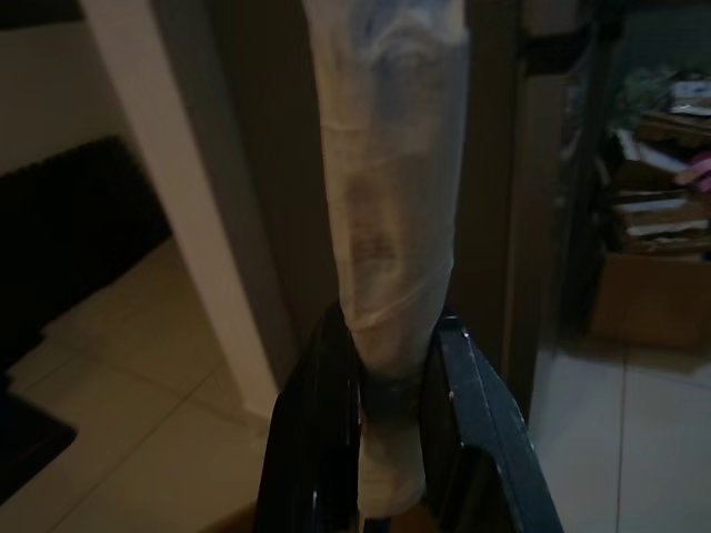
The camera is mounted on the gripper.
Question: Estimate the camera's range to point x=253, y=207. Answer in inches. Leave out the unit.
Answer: 31.2

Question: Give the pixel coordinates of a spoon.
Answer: Not in the image.

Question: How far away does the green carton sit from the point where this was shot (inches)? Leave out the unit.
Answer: Not visible.

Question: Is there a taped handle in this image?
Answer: Yes.

